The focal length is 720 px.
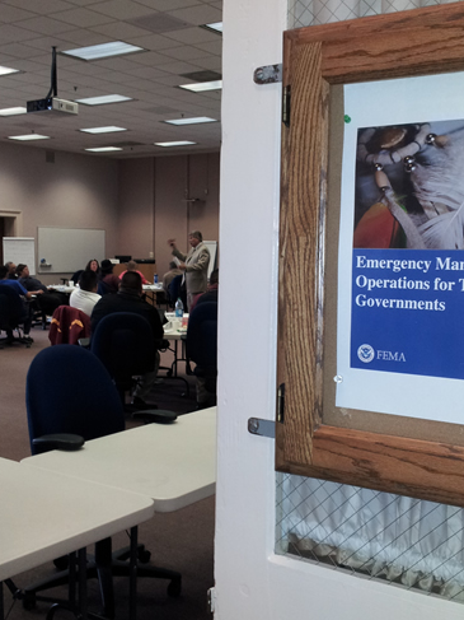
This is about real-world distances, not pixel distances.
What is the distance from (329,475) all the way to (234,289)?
1.34 feet

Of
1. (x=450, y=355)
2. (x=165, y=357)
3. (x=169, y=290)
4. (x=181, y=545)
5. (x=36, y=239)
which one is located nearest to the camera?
(x=450, y=355)

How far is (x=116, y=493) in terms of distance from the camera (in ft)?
7.03

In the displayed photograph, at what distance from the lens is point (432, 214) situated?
119 cm

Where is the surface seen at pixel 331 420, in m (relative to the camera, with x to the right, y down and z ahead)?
(0.18, 0.20, 1.30)

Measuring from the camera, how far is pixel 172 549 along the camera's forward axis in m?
3.36

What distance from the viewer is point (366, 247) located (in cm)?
126

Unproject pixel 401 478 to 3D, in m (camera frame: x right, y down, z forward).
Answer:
(0.28, 0.28, 1.20)

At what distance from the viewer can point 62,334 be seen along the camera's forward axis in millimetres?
5771

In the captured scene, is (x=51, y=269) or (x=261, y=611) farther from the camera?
(x=51, y=269)

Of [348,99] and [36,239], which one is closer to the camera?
[348,99]

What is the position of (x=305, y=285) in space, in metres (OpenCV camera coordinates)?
(0.13, -0.04, 1.29)

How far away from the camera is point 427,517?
4.28ft

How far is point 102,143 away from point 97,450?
39.6 ft

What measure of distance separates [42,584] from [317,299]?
2.02 metres

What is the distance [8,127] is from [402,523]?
39.5ft

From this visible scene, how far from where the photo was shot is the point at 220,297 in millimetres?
1442

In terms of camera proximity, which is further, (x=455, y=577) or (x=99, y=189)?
(x=99, y=189)

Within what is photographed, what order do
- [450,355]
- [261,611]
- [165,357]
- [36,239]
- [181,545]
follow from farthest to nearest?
[36,239] > [165,357] > [181,545] > [261,611] > [450,355]

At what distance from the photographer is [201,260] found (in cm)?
891

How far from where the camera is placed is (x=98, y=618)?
2545 mm

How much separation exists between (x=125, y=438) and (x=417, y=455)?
1708mm

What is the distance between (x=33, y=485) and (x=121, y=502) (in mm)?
319
